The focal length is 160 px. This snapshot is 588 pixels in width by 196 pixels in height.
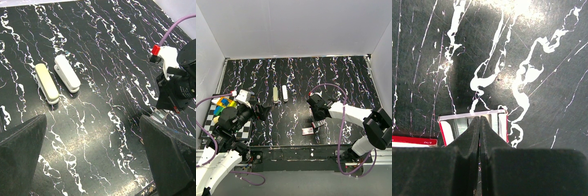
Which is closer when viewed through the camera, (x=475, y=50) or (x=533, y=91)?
(x=475, y=50)

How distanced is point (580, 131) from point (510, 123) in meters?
0.08

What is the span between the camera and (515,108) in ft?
0.55

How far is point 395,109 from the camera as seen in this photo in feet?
0.51

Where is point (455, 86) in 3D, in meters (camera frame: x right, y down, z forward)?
(-0.033, -0.011, 0.151)

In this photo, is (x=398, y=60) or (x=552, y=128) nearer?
(x=398, y=60)

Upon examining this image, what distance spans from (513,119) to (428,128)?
0.09m

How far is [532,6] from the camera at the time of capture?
0.13 m

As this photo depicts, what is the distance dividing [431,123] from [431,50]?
2.98 inches

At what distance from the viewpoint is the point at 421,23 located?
125 mm

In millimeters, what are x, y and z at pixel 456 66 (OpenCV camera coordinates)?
(-30, -28, 143)

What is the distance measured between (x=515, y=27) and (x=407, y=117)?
0.443 ft

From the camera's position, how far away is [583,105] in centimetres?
17.4

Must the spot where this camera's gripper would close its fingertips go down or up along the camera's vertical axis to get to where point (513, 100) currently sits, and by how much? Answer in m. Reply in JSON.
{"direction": "up", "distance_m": 0.019}

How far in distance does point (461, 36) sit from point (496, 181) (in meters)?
0.12

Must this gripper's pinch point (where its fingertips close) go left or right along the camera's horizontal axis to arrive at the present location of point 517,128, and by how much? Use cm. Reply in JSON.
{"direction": "right", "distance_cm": 4.0}

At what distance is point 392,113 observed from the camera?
6.18 inches

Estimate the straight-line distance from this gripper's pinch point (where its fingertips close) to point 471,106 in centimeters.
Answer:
2.1

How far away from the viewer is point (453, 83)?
5.88 inches

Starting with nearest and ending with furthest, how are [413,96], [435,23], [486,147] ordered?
1. [486,147]
2. [435,23]
3. [413,96]

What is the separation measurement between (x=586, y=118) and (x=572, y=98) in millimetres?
35

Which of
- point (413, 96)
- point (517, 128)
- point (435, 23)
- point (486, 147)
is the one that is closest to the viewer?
point (486, 147)

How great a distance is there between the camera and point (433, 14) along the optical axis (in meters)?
0.12

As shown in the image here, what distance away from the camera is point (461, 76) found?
0.482ft

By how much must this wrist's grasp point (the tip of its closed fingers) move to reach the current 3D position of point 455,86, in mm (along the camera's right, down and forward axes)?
(-23, -32, 2)

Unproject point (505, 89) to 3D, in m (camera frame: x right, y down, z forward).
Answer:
(0.015, -0.008, 0.157)

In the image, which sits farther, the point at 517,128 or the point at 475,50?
the point at 517,128
